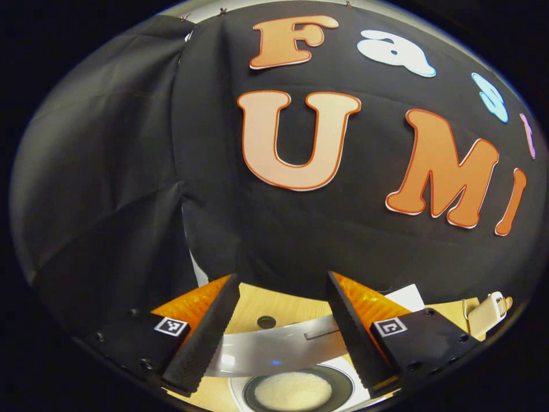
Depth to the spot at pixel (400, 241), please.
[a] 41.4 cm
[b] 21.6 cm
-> a
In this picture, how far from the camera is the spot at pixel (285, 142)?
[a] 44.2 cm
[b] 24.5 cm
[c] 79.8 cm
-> a
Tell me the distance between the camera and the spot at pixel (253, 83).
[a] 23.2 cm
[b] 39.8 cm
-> b
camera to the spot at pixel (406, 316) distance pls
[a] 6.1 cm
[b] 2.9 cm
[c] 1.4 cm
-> a
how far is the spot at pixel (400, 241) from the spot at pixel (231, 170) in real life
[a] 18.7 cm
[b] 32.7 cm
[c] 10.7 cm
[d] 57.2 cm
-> d
